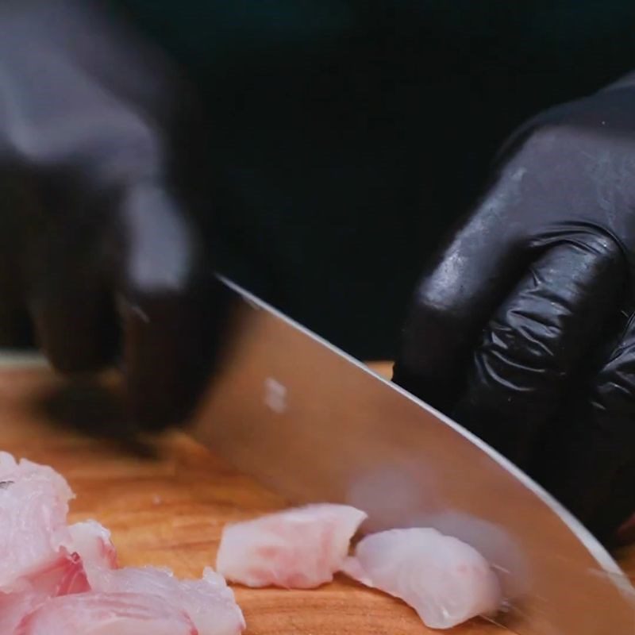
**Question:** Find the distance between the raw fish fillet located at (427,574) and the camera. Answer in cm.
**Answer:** about 35.9 cm

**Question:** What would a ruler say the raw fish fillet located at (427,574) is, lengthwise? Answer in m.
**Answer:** about 0.037 m

